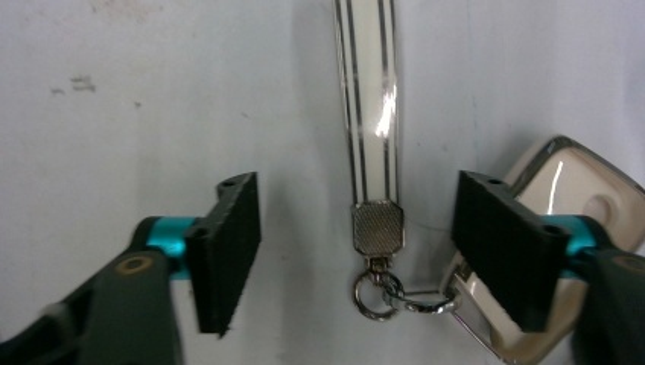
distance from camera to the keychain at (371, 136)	4.2 inches
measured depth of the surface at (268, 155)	4.4 inches
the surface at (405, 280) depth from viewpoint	4.4 inches
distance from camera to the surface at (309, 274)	4.4 inches
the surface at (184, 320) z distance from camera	3.8 inches
